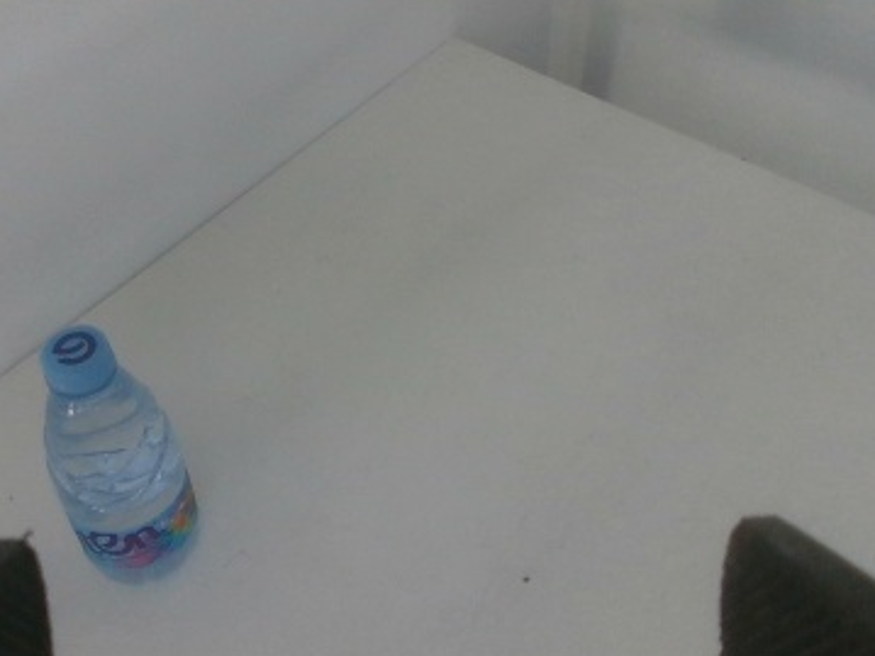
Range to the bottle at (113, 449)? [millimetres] 530 millimetres
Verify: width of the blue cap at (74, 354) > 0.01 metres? yes
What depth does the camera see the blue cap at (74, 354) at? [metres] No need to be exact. 0.49 metres
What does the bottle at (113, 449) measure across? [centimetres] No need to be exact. 6 centimetres
